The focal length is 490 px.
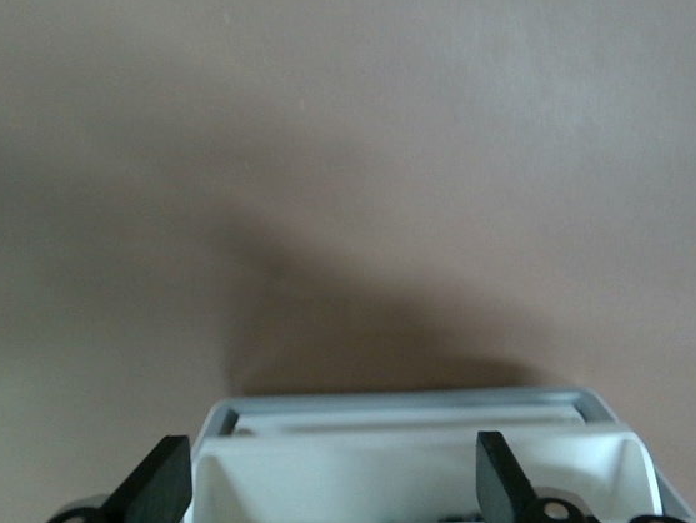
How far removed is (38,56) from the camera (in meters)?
0.29

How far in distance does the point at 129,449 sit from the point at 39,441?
0.235 feet

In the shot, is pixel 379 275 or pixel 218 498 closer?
pixel 218 498

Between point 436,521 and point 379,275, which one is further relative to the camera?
point 379,275

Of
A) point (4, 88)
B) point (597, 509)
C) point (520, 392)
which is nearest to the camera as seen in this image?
point (597, 509)

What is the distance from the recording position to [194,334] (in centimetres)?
35.7

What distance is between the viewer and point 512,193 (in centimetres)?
31.1

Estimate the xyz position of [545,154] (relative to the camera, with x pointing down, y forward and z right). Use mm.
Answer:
(-68, 302, 126)

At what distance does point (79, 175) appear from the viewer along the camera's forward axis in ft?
1.04

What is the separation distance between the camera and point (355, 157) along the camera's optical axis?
30.7cm

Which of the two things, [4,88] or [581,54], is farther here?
[4,88]

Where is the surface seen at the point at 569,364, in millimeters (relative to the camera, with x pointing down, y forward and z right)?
(77, 355, 166)

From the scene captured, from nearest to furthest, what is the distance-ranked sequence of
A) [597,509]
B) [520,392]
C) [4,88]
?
[597,509]
[4,88]
[520,392]

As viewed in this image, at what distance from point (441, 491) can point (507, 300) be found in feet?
0.44

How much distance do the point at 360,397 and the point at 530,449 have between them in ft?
0.44

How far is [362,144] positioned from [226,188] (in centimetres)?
9.3

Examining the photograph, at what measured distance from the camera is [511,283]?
334 mm

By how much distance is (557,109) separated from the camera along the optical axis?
0.29 m

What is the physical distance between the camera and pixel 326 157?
1.010 ft

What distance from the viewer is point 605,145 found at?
0.980ft

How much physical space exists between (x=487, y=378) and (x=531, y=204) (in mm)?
135

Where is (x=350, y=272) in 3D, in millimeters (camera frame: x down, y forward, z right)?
(7, 336, 2)

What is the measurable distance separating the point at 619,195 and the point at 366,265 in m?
0.17
